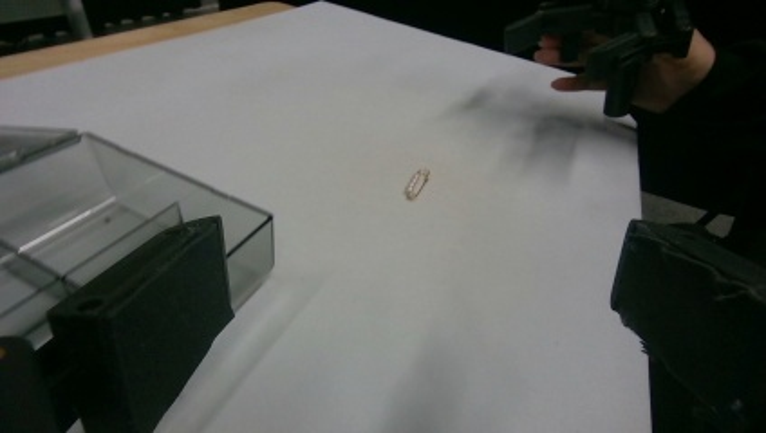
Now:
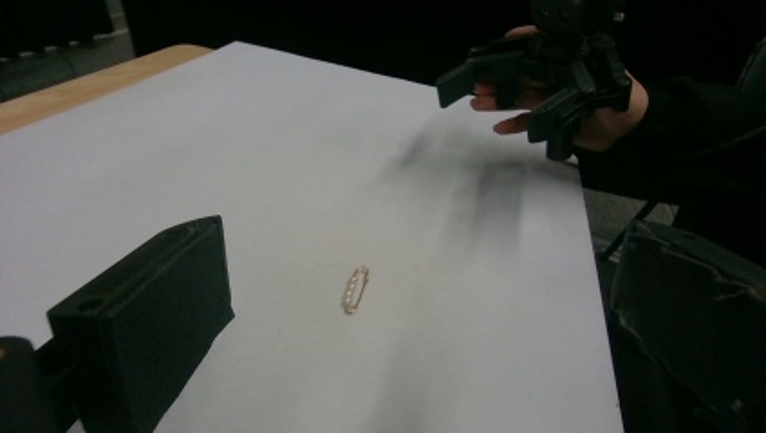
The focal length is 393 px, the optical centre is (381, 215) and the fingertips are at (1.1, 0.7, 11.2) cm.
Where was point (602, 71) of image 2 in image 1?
[666, 19]
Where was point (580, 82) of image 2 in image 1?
[643, 28]
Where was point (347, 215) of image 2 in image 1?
[413, 135]
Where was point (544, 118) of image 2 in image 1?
[602, 57]
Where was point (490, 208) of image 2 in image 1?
[545, 149]
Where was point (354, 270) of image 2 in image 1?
[417, 170]
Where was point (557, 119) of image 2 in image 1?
[615, 60]
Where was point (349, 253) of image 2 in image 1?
[413, 160]
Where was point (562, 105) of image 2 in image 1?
[621, 47]
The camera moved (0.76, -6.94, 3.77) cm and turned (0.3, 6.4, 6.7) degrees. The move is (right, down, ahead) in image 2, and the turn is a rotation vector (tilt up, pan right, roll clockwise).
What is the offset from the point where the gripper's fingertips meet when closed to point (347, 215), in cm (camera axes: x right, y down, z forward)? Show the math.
Same point in image 1: (413, 135)
Lens distortion: small
Without the rotation = (413, 135) rotated by (-0.3, -6.4, -6.7) degrees = (360, 137)
Parallax in y = 137 - 215 = -78 px
Pixels from centre = 137 - 215 = -78 px
Depth = (focal length * move down - pixels from centre * move ahead) / parallax = (393 * (-6.94) - (-78) * 3.77) / (-78) = (-2727.42 - (-294.06)) / (-78) = -2433.36 / (-78) = 31.2 cm
Right of the camera = (x - centre x) * depth / focal length = (347 - 381) * 31.2 / 393 = -2.7 cm
Down from the camera = (y - centre y) * depth / focal length = (215 - 215) * 31.2 / 393 = 0.0 cm
Offset = (right, down, depth) - fingertips = (-2.7, 0.0, 31.2) - (1.1, 0.7, 11.2) = (-3.8, -0.7, 20.0) cm
Between the fingers? no
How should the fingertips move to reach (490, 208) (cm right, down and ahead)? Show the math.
Same point in image 1: (545, 149)
Lens distortion: small
Without the rotation = (545, 149) rotated by (-0.3, -6.4, -6.7) degrees = (487, 138)
Parallax in y = 138 - 208 = -70 px
Pixels from centre = 138 - 215 = -77 px
Depth = (focal length * move down - pixels from centre * move ahead) / parallax = (393 * (-6.94) - (-77) * 3.77) / (-70) = (-2727.42 - (-290.29)) / (-70) = -2437.13 / (-70) = 34.8 cm
Right of the camera = (x - centre x) * depth / focal length = (490 - 381) * 34.8 / 393 = 9.7 cm
Down from the camera = (y - centre y) * depth / focal length = (208 - 215) * 34.8 / 393 = -0.6 cm
Offset = (right, down, depth) - fingertips = (9.7, -0.6, 34.8) - (1.1, 0.7, 11.2) = (8.6, -1.3, 23.6) cm
Between the fingers? no
